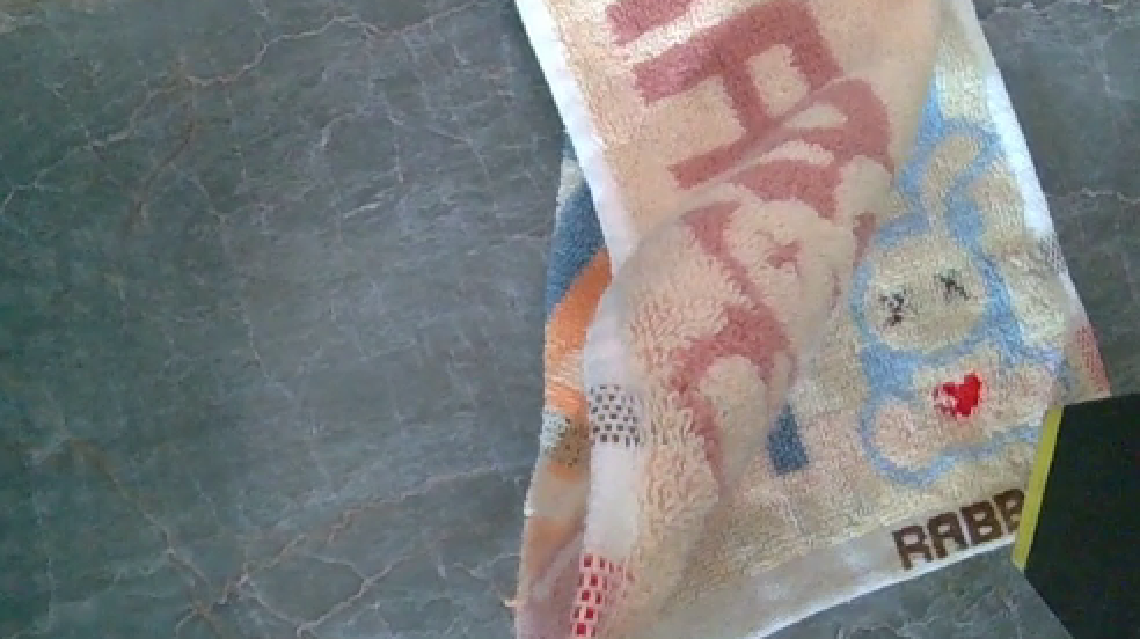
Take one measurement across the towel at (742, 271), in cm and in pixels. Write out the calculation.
True span ~ 12.4 cm
Endpoints: (547, 284), (1058, 250)
Span in the image = sqrt((1058 - 547)**2 + (284 - 250)**2) = 512 px
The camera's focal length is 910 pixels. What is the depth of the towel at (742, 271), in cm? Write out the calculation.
Depth = focal length * true span / span in the image = 910 * 12.4 / 512 = 22.0 cm
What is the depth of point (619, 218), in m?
0.210
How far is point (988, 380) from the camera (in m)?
0.216
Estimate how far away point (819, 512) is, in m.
0.211
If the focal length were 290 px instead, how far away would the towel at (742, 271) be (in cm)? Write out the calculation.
Depth = focal length * true span / span in the image = 290 * 12.4 / 512 = 7.0 cm
